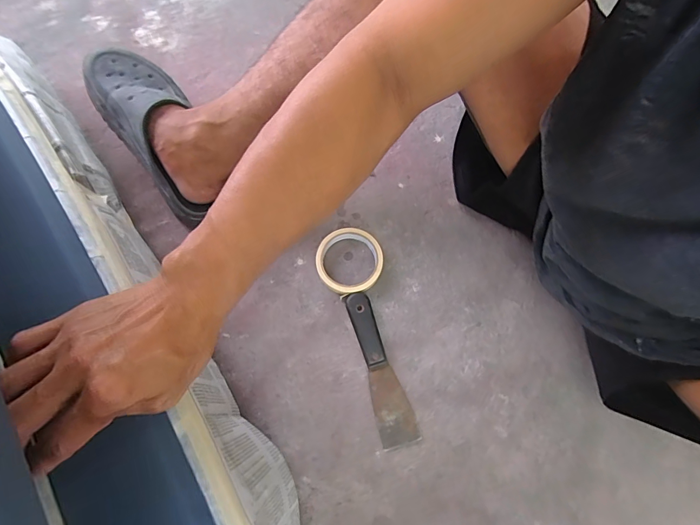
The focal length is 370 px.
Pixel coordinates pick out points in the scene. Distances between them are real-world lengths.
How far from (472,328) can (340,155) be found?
13.69 inches

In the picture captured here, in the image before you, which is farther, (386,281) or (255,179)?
(386,281)

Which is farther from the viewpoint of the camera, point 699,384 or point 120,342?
point 699,384

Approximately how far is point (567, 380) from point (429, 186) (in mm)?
335

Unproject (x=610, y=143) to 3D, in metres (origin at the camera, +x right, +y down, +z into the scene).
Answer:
(0.176, -0.080, 0.249)

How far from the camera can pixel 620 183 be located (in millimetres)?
264

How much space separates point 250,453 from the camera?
1.138 feet

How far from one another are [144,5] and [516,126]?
72.3 centimetres

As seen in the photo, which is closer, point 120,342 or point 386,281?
point 120,342

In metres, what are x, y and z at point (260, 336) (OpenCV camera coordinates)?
(-0.122, 0.100, 0.502)

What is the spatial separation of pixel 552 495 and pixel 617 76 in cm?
46.1

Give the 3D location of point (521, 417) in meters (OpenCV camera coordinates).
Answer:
(0.222, 0.200, 0.478)

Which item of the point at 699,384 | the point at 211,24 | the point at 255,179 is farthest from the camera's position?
the point at 211,24

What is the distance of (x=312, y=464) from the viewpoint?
0.455 meters

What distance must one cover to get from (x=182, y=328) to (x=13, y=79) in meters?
0.402

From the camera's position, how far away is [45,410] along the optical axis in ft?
0.721

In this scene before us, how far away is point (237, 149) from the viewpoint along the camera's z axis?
477 millimetres

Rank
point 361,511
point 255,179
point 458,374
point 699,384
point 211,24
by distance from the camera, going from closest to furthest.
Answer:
point 255,179
point 699,384
point 361,511
point 458,374
point 211,24

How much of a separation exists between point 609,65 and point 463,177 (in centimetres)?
35.2

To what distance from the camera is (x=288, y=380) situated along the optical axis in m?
0.489

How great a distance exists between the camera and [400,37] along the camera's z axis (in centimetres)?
23.5

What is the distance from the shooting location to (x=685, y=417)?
41.4 cm

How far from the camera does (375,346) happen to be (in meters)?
0.488
